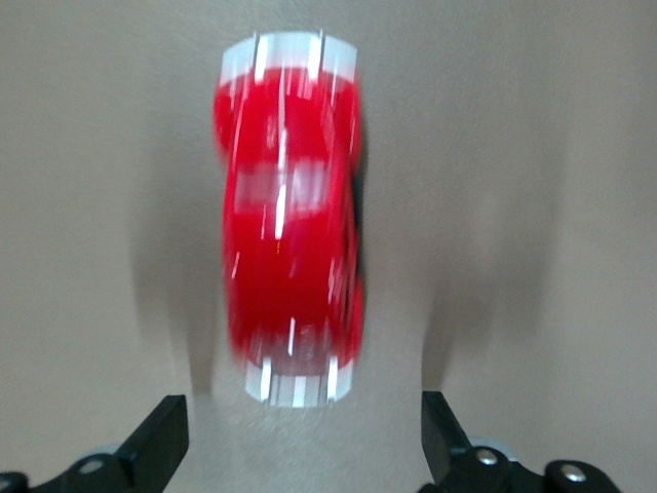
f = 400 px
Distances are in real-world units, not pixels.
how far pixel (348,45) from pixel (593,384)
6.0 inches.
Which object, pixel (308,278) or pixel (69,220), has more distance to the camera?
Pixel (69,220).
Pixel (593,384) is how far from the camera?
5.9 inches.
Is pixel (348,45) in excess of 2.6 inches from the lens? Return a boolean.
True
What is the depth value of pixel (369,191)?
5.5 inches.
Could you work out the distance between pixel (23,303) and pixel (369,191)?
5.3 inches.
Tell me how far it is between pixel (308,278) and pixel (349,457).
3.3 inches.
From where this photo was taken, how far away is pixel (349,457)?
6.2 inches.
